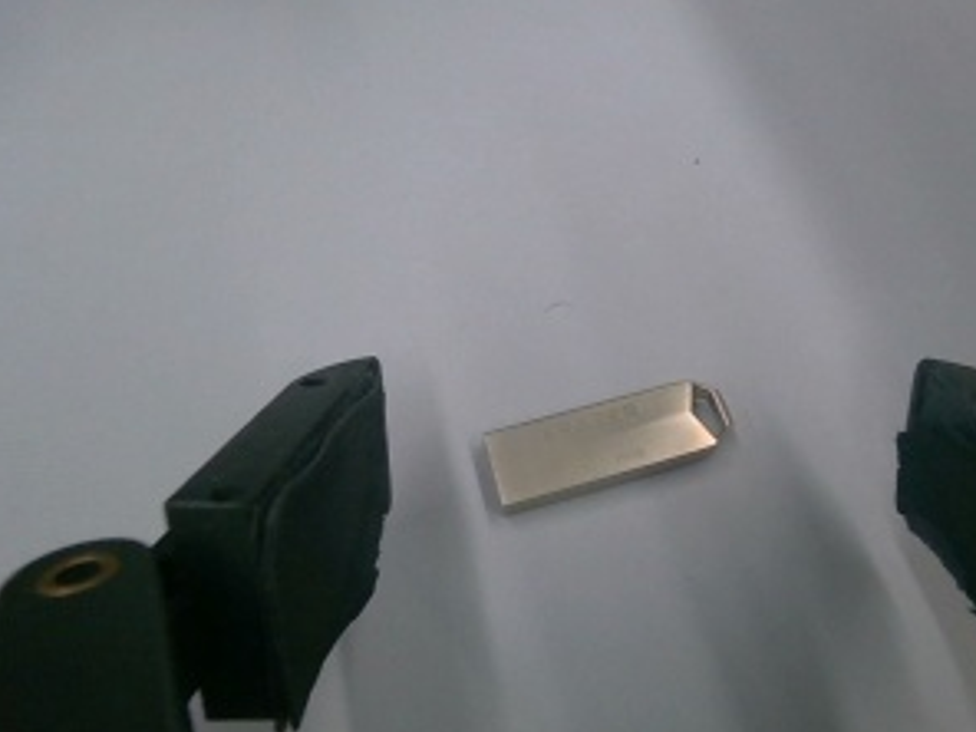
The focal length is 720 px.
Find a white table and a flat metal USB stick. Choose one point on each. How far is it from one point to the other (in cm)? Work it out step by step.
White table: at (380, 156), depth ≈ 14.2 cm
Flat metal USB stick: at (605, 443), depth ≈ 11.4 cm
Difference across the image ≈ 6.9 cm
Depth difference = 14.2 - 11.4 = 2.8 cm
Straight-line distance = sqrt(difference across the image^2 + depth difference^2) = sqrt(6.9^2 + 2.8^2) = 7.4 cm
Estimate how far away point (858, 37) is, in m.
0.172
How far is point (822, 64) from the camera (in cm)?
16.6
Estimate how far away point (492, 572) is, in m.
0.105
